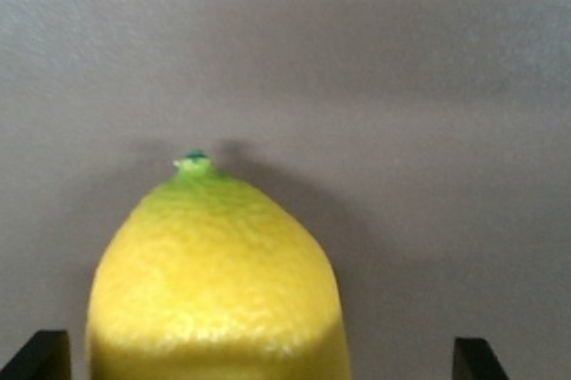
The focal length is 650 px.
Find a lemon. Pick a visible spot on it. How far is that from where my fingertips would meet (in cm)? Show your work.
Where the fingertips would meet: at (262, 368), depth ≈ 16.4 cm
Lemon: at (218, 340), depth ≈ 13.0 cm
Ahead = object depth − fingertip depth = 13.0 − 16.4 = -3.4 cm
Right of the fingertips ≈ -0.7 cm
Down from the fingertips ≈ -1.8 cm
Straight-line distance = √(ahead² + right² + down²) = √((-3.4)² + (-0.7)² + (-1.8)²) = 3.9 cm
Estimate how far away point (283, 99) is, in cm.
18.2
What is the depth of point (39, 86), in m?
0.178
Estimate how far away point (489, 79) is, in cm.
18.3
